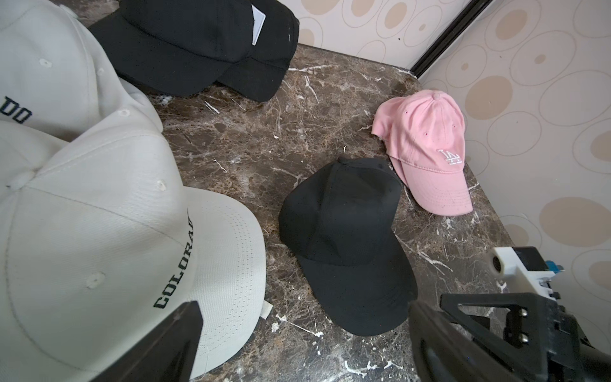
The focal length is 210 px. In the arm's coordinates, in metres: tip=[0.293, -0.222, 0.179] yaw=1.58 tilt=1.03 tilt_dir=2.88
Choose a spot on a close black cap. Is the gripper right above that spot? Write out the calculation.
Close black cap: at (338, 211)
Where the gripper would land: (242, 314)
Error right in the image ≈ 0.084 m
Error up in the image ≈ 0.097 m
Image right, in the arm's axes = (cos(yaw), sin(yaw)) = (cos(1.58), sin(1.58)) = (-0.009, 1.000)
Image up, in the arm's axes = (-sin(yaw), cos(yaw)) = (-1.000, -0.009)
Move = error right × image right + error up × image up = 0.084 × (-0.009, 1.000) + 0.097 × (-1.000, -0.009) = (-0.098, 0.083) m
Target = tip + move = (0.293, -0.222) + (-0.098, 0.083) = (0.195, -0.139) m
Length of the move = √((-0.098)² + 0.083²) = 0.128 m
Lined up (within 0.02 m)? 0.128 ≥ 0.02, so no
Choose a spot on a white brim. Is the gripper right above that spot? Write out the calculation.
White brim: at (228, 291)
Where the gripper would land: (242, 314)
Error right in the image ≈ -0.019 m
Error up in the image ≈ 0.020 m
Image right, in the arm's axes = (cos(yaw), sin(yaw)) = (cos(1.58), sin(1.58)) = (-0.009, 1.000)
Image up, in the arm's axes = (-sin(yaw), cos(yaw)) = (-1.000, -0.009)
Move = error right × image right + error up × image up = -0.019 × (-0.009, 1.000) + 0.020 × (-1.000, -0.009) = (-0.020, -0.019) m
Target = tip + move = (0.293, -0.222) + (-0.020, -0.019) = (0.273, -0.241) m
Length of the move = √((-0.020)² + (-0.019)²) = 0.028 m
Lined up (within 0.02 m)? 0.028 ≥ 0.02, so no
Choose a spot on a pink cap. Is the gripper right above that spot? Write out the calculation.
Pink cap: at (418, 122)
Where the gripper would land: (242, 314)
Error right in the image ≈ 0.287 m
Error up in the image ≈ 0.305 m
Image right, in the arm's axes = (cos(yaw), sin(yaw)) = (cos(1.58), sin(1.58)) = (-0.009, 1.000)
Image up, in the arm's axes = (-sin(yaw), cos(yaw)) = (-1.000, -0.009)
Move = error right × image right + error up × image up = 0.287 × (-0.009, 1.000) + 0.305 × (-1.000, -0.009) = (-0.308, 0.284) m
Target = tip + move = (0.293, -0.222) + (-0.308, 0.284) = (-0.015, 0.062) m
Length of the move = √((-0.308)² + 0.284²) = 0.419 m
Lined up (within 0.02 m)? 0.419 ≥ 0.02, so no
